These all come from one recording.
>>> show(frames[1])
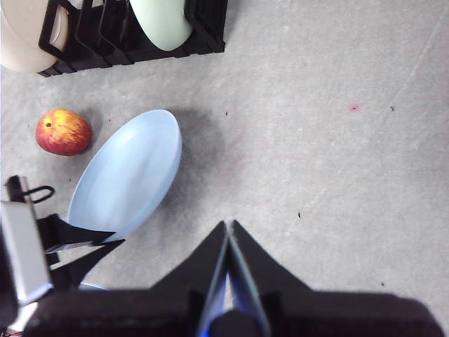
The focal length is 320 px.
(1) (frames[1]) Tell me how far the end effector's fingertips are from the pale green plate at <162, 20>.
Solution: Approximately 11.7 inches.
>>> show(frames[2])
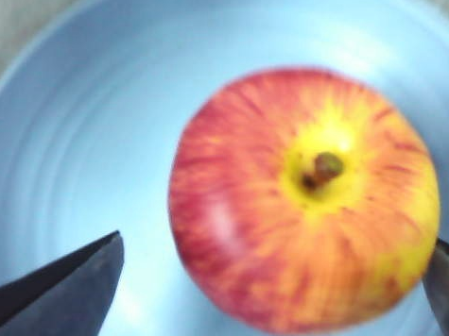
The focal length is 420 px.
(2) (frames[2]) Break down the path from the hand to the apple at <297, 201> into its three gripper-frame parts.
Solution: Right: 0.2 inches / up: 1.2 inches / back: 1.2 inches.
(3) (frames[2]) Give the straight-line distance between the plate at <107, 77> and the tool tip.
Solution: Approximately 4.1 inches.
